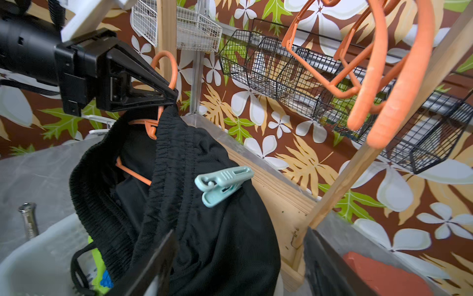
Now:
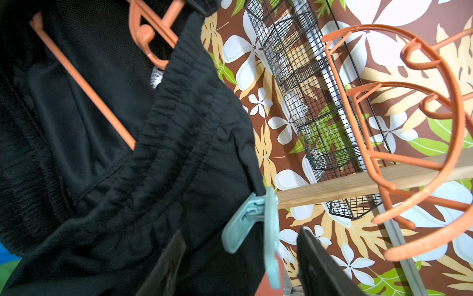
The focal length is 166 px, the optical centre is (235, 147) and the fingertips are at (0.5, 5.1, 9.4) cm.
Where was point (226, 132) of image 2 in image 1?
[198, 148]
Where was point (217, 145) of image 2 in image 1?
[198, 158]
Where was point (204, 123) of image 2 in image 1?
[185, 151]
